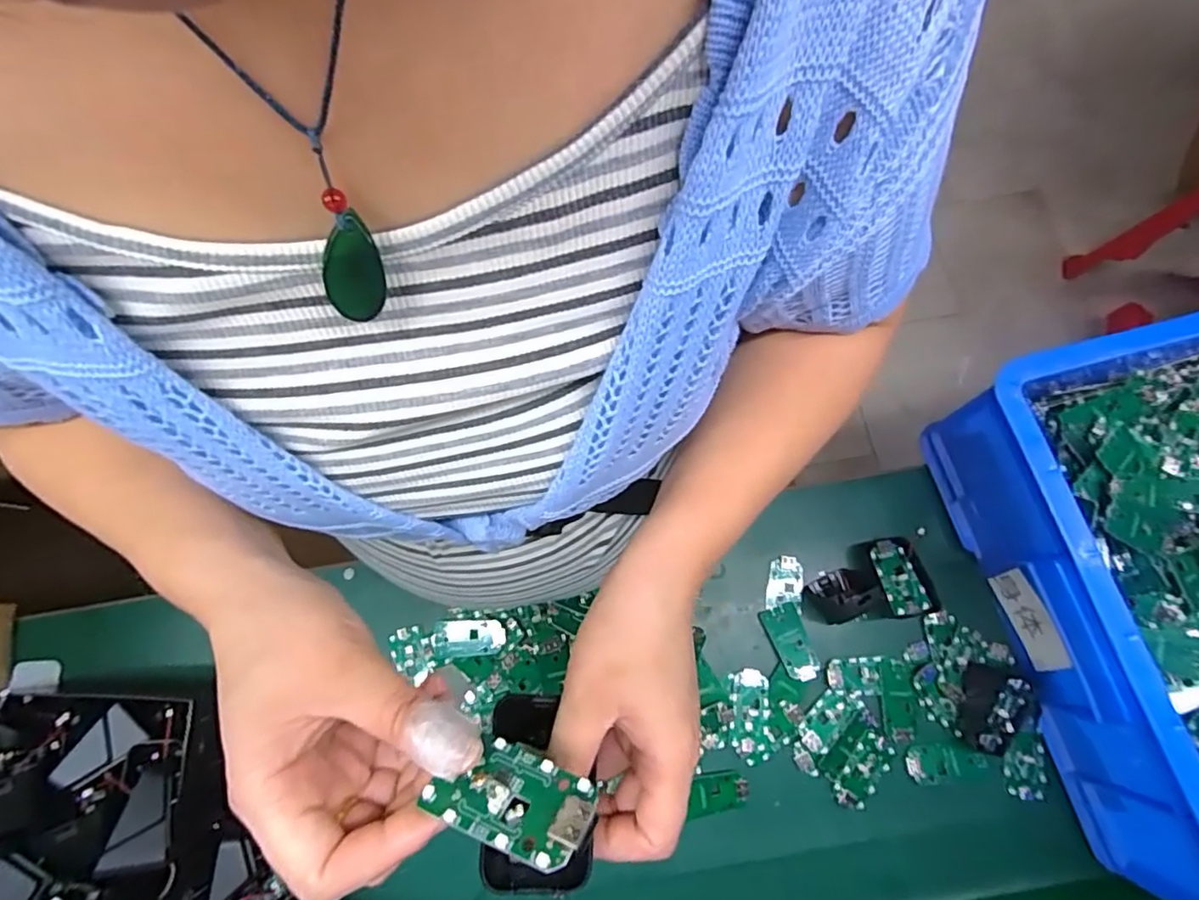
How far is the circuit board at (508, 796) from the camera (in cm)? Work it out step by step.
Edge pixels: (432, 778), (572, 855)
True size ≈ 5.4 cm
Size in pixels = √((572 - 432)² + (855 - 778)²) = 160 px
Focal length ≈ 590 px
Distance = focal length · true size / size in pixels = 590 · 5.4 / 160 = 19.9 cm
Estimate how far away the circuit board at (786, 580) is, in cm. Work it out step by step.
Edge pixels: (795, 557), (765, 609)
True size ≈ 5.5 cm
Size in pixels = √((795 - 765)² + (609 - 557)²) = 60 px
Distance = focal length · true size / size in pixels = 590 · 5.5 / 60 = 54.1 cm
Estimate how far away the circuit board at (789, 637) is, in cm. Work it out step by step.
Edge pixels: (777, 605), (807, 681)
True size ≈ 7.2 cm
Size in pixels = √((807 - 777)² + (681 - 605)²) = 82 px
Distance = focal length · true size / size in pixels = 590 · 7.2 / 82 = 51.8 cm
